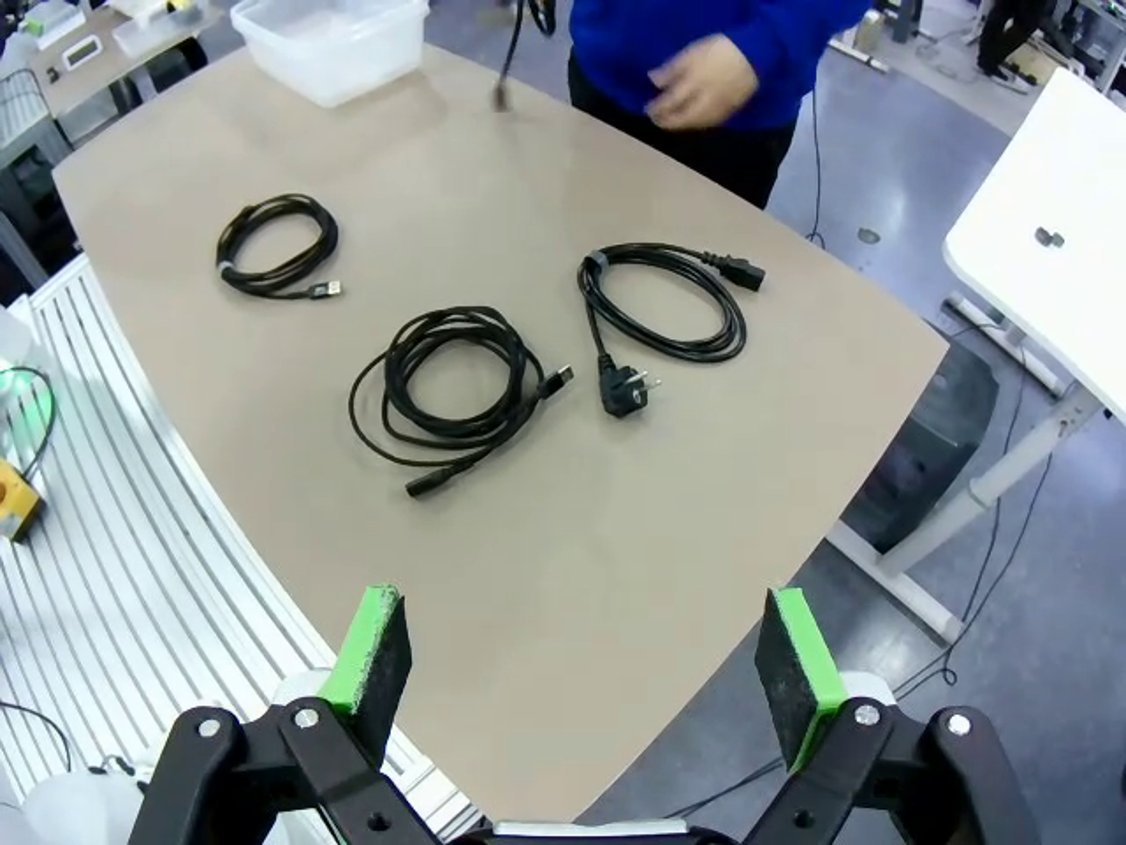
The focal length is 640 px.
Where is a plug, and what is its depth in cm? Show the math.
Position in the image: (623, 388)
Edges: (600, 379), (646, 402)
Apparent span = √((646 - 600)² + (402 - 379)²) = 51 px
Real span ≈ 4.2 cm
Distance from the camera = focal length · real span / apparent span = 640 · 4.2 / 51 = 52.7 cm
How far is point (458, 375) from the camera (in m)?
0.542
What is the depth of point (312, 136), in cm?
73.5
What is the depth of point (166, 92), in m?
0.850
